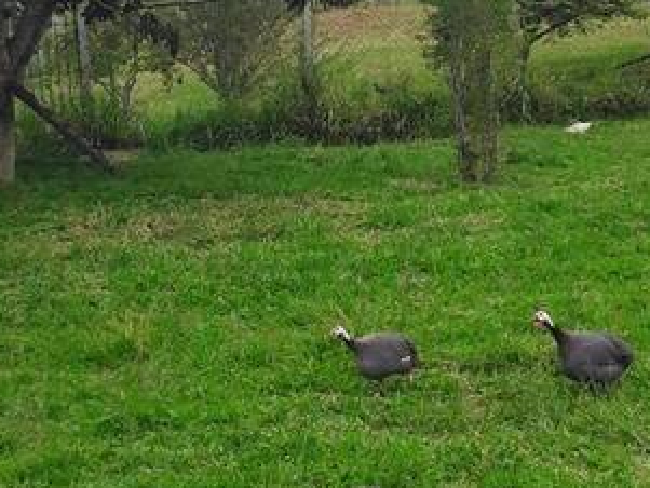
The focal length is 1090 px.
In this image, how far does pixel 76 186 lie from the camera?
29.1 feet

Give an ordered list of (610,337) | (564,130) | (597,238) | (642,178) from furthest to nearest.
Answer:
(564,130) → (642,178) → (597,238) → (610,337)

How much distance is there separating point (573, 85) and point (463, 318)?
23.9 ft

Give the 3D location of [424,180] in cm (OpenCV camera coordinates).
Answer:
(81, -52, 882)

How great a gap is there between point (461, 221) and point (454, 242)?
63cm

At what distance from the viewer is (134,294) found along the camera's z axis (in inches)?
234

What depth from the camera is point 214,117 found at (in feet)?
36.7

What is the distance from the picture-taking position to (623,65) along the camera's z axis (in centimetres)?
1244

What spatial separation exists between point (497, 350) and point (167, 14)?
7469 mm

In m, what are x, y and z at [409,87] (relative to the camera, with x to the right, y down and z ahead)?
(0.88, -1.63, 11.21)

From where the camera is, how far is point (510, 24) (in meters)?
8.63

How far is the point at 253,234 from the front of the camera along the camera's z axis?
7.15m

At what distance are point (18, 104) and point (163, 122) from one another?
1509 mm

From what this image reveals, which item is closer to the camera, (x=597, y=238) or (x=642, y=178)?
(x=597, y=238)

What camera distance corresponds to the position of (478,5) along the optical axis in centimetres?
823

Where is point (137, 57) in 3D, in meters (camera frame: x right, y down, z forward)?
(-1.88, -1.87, 10.80)

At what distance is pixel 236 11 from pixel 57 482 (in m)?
7.98

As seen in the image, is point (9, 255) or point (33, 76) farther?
point (33, 76)

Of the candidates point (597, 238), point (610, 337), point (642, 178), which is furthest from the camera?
point (642, 178)

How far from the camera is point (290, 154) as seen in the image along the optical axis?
403 inches

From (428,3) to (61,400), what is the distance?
214 inches

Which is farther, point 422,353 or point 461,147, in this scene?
point 461,147

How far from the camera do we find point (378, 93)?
11221 millimetres
